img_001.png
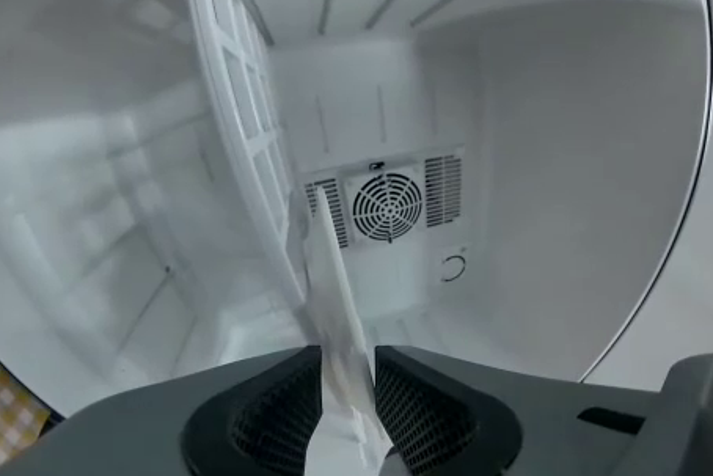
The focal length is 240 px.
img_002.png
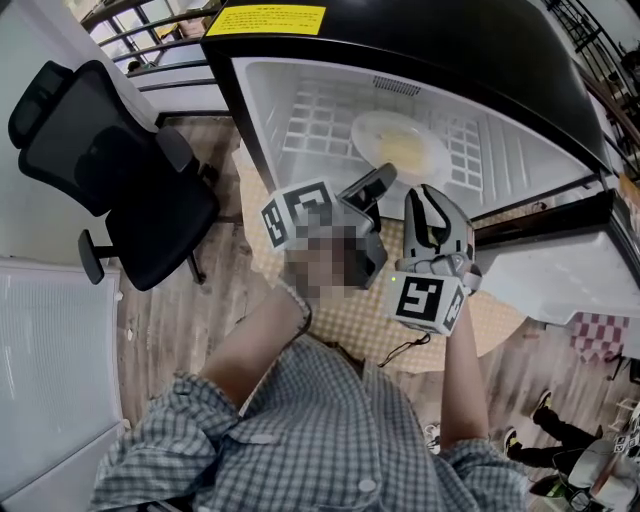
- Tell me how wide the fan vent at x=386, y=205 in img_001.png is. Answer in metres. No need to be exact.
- ~0.08 m.
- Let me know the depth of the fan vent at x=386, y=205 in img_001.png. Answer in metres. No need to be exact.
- ~0.26 m.
